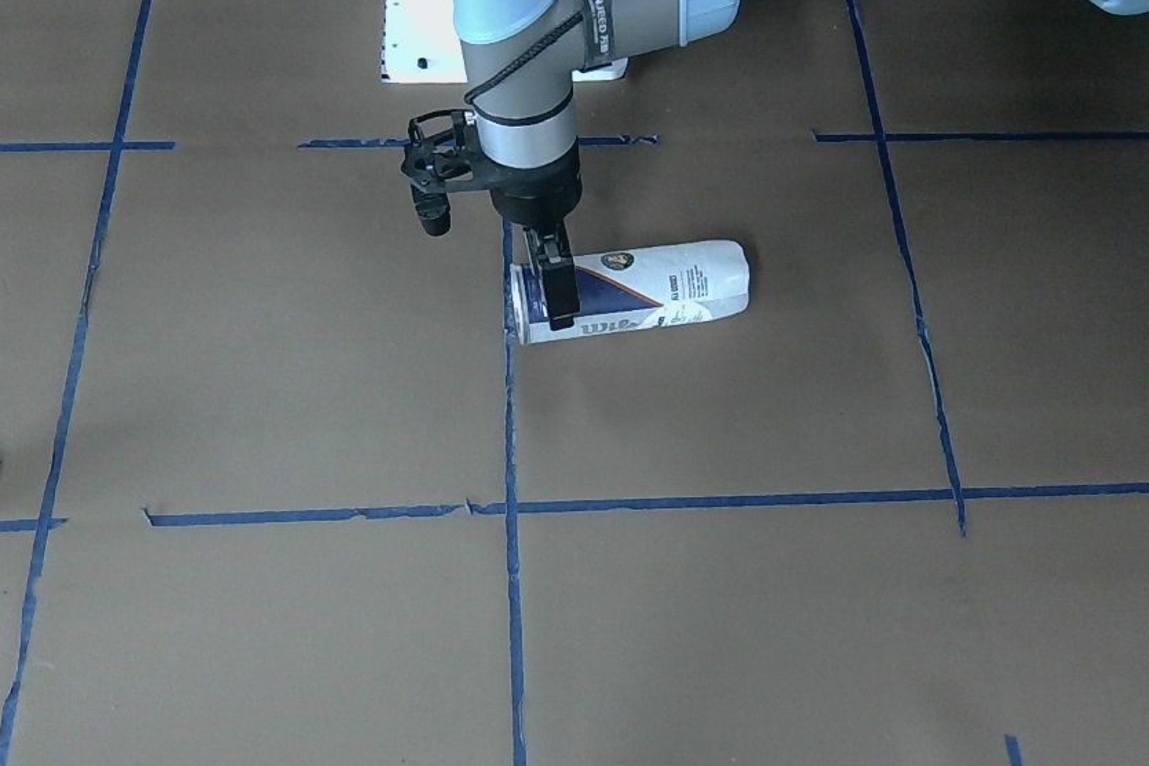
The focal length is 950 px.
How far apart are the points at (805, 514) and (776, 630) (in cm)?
10.7
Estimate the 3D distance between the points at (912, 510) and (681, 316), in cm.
27.0
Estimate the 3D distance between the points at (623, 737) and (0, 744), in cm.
48.6
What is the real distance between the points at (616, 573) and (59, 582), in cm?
46.3
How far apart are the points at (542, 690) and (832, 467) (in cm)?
32.5
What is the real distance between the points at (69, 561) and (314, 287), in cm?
32.1
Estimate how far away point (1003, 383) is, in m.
0.906
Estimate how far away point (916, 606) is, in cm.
81.4
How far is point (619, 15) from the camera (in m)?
0.632
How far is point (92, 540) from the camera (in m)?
0.806
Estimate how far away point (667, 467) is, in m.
0.856
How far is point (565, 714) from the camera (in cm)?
76.5
